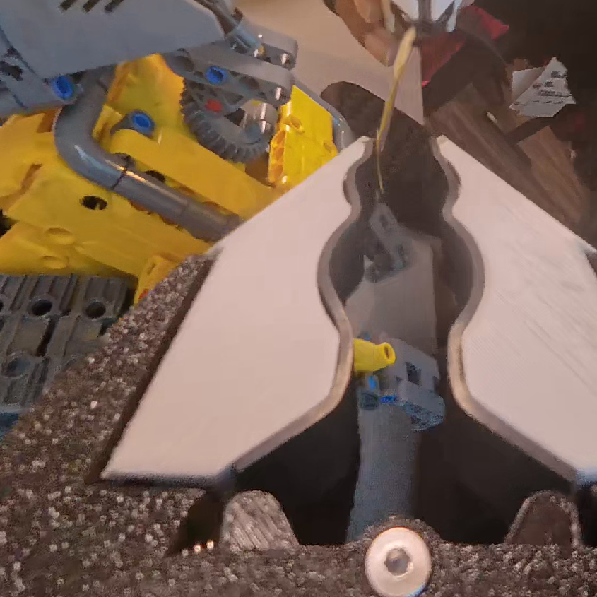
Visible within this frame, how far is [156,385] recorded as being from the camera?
0.267 ft

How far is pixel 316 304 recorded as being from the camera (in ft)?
0.290

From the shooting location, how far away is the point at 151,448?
0.074 metres

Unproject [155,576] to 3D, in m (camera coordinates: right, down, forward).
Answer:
(-0.011, 0.024, 0.060)

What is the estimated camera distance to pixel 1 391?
0.160m

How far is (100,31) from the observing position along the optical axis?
0.108m

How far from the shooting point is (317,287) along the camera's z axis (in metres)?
0.091

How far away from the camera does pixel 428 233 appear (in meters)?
0.493

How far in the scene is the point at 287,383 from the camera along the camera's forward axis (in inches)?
3.08

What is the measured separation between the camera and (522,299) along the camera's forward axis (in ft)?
0.273
